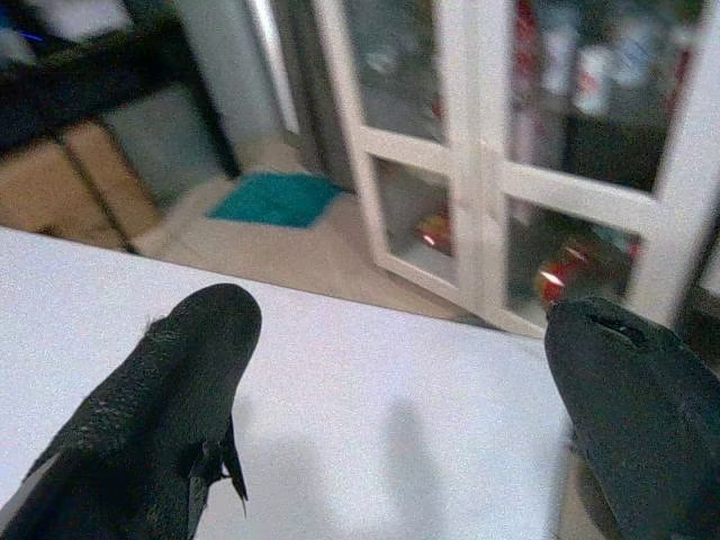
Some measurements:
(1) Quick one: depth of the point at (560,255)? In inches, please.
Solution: Roughly 32.4 in.
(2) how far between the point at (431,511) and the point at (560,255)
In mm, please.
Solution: Around 731 mm.
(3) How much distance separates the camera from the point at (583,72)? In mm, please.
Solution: The point at (583,72) sits about 612 mm away.
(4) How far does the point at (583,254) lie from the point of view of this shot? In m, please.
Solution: Maybe 0.795 m.
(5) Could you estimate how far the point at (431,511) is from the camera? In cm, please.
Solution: Roughly 18.0 cm from the viewpoint.
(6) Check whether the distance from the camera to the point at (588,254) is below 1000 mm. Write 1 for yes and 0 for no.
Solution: 1
